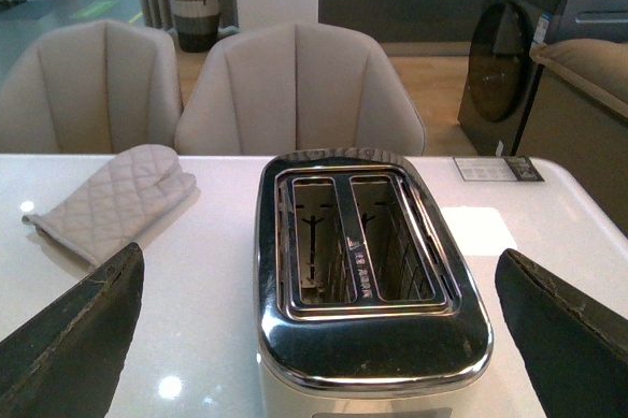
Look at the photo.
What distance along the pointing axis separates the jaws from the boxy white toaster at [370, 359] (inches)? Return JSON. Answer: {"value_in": 3.3}
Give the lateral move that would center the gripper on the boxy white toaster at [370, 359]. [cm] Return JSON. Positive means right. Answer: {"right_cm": 4.3}
